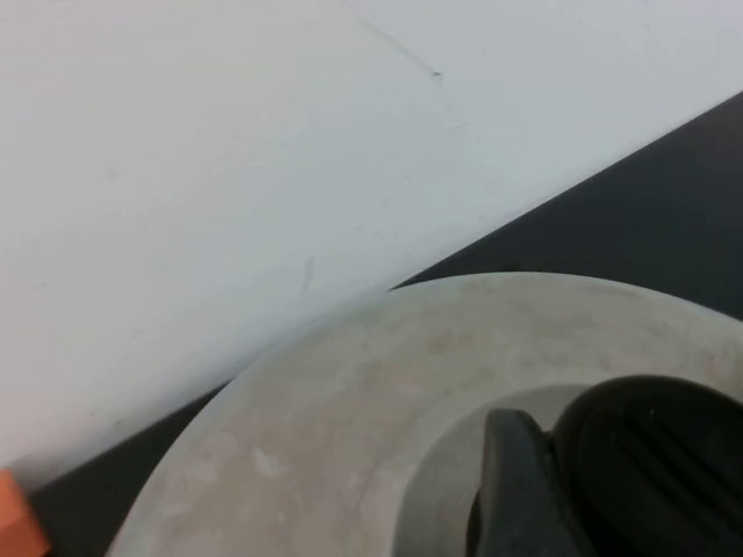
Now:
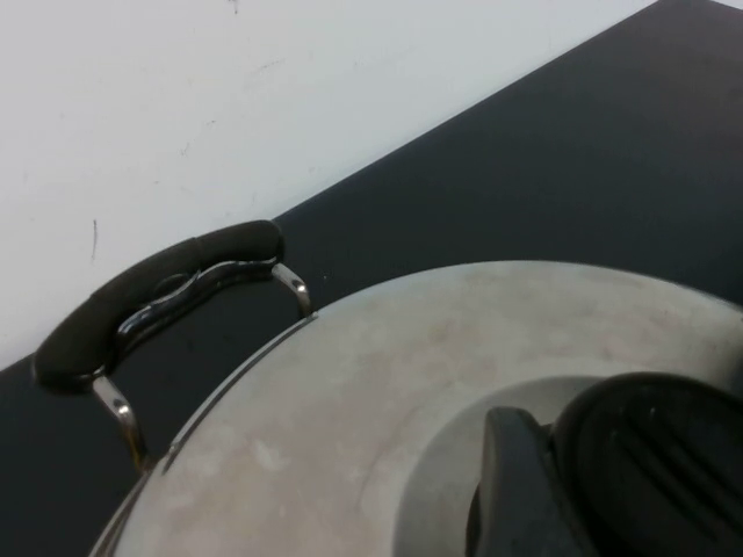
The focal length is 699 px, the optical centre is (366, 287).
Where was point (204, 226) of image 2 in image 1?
[386, 267]
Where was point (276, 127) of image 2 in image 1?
[451, 183]
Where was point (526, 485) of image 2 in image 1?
on the gripper
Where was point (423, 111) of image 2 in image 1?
[572, 168]
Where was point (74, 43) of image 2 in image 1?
[313, 121]
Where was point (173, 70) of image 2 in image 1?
[379, 139]
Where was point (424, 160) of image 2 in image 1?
[573, 212]
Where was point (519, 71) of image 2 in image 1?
[660, 131]
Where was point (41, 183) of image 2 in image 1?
[274, 231]
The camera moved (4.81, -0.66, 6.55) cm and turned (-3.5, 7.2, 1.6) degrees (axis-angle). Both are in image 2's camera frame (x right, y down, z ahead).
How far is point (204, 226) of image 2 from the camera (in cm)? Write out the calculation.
In image 1: (386, 267)
Lens distortion: small
Without the rotation = (386, 267) rotated by (3.5, -7.2, -1.6) degrees = (297, 225)
Shift in x = 297 - 204 = 93 px
Pixels from centre = 297 - 366 = -69 px
Depth = (focal length * move right - pixels from centre * move ahead) / shift = (699 * 4.81 - (-69) * 6.55) / 93 = (3362.19 - (-451.95)) / 93 = 3814.14 / 93 = 41.0 cm
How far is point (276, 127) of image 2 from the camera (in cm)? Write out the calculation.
In image 1: (451, 183)
Lens distortion: small
Without the rotation = (451, 183) rotated by (3.5, -7.2, -1.6) degrees = (360, 139)
Shift in x = 360 - 276 = 84 px
Pixels from centre = 360 - 366 = -6 px
Depth = (focal length * move right - pixels from centre * move ahead) / shift = (699 * 4.81 - (-6) * 6.55) / 84 = (3362.19 - (-39.3)) / 84 = 3401.49 / 84 = 40.5 cm
